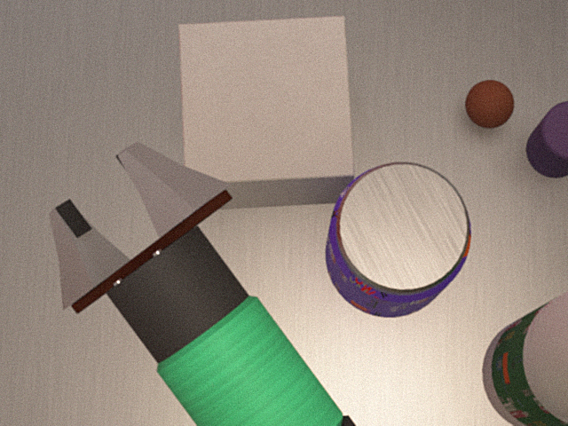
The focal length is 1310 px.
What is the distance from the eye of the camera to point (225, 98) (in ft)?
2.621

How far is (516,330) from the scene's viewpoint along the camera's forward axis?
2.495 ft

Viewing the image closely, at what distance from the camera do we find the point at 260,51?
2.638 feet

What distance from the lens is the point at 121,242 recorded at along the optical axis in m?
0.873

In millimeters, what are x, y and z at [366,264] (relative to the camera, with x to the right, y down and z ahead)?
(48, 29, 753)

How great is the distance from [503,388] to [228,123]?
22.9cm

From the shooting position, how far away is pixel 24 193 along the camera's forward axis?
2.883 feet

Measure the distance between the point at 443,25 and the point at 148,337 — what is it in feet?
1.180

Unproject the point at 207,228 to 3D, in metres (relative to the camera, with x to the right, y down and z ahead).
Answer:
(-0.051, 0.010, 0.874)

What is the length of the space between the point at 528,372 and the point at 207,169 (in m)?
0.228

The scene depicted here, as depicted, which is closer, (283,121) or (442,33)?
(283,121)

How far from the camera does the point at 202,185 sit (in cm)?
63.8

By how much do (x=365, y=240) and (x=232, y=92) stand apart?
12.6cm

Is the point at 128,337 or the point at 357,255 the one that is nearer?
the point at 357,255

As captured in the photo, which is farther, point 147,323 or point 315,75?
point 315,75

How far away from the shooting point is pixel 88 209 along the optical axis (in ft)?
2.876

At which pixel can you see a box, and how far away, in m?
[268,108], 0.798 m

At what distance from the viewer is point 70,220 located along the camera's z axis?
2.234ft

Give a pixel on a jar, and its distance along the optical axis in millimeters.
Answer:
(397, 239), 756 millimeters
